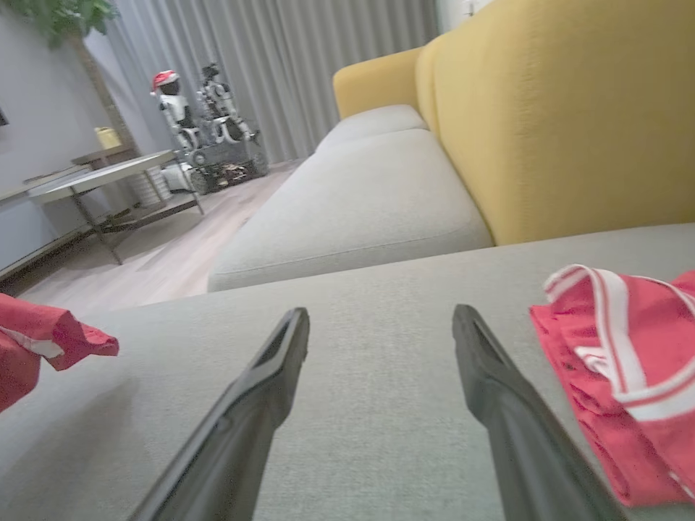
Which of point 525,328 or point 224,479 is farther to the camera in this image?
point 525,328

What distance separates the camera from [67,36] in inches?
116.59

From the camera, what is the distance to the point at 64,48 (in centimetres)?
305.9

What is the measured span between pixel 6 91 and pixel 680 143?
361.7 centimetres

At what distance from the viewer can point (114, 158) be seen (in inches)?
114.17

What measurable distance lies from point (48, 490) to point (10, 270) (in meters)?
2.432

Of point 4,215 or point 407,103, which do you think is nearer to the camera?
point 4,215

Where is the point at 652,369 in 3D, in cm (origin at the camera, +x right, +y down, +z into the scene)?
(18.4, 6.5, 19.3)

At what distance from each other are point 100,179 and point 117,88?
2044 millimetres

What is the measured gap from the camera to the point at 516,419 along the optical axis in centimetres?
6.6

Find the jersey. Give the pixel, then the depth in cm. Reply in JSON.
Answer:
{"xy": [694, 377], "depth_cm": 17.6}

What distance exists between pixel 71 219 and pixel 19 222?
341 millimetres

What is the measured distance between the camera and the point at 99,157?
275.4cm

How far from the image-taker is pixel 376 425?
24.1 centimetres

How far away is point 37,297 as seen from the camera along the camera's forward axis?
1962 mm

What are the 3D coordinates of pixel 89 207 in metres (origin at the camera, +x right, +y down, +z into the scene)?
(-1.840, -0.376, 2.692)

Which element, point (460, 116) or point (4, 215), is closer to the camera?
point (460, 116)

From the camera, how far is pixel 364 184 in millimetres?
866
